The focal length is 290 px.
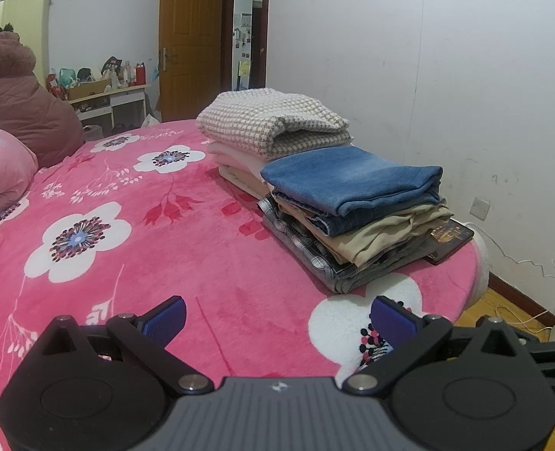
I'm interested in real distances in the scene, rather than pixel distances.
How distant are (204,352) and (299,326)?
4.63 inches

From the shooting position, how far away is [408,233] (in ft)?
1.210

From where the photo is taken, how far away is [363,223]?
13.79 inches

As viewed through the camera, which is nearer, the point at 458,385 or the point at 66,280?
the point at 458,385

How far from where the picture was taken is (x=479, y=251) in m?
0.484

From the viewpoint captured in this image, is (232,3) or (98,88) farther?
(232,3)

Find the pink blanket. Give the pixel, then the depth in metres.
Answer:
[122,245], 0.469 metres

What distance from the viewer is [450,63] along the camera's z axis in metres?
0.928

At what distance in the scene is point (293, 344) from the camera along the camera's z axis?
309mm

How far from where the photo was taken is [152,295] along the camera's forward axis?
36.7cm

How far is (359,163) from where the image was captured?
1.533 ft

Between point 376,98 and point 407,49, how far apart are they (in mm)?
324

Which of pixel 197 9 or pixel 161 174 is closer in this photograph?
pixel 161 174

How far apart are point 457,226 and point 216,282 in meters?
0.490

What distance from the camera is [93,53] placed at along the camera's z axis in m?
1.692

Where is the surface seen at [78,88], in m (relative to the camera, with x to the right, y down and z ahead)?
(-1.508, -1.048, 1.596)

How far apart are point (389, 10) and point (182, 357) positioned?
1.566 m

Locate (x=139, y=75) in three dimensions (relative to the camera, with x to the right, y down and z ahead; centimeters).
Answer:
(-107.6, -118.3, 183.1)
